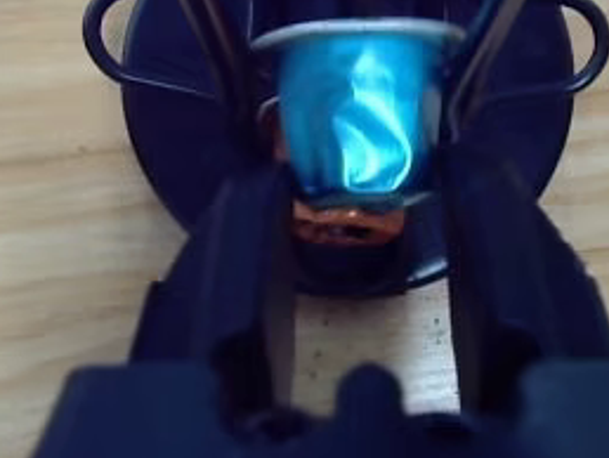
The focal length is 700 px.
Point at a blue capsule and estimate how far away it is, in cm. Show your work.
Location: (352, 109)
Opposite edges: (357, 20), (357, 204)
Span in the image = 204 - 20 = 184 px
Real span ~ 2.7 cm
Depth = focal length * real span / span in the image = 700 * 2.7 / 184 = 10.3 cm
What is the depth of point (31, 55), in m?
0.177
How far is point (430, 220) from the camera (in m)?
0.164
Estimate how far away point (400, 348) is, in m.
0.167
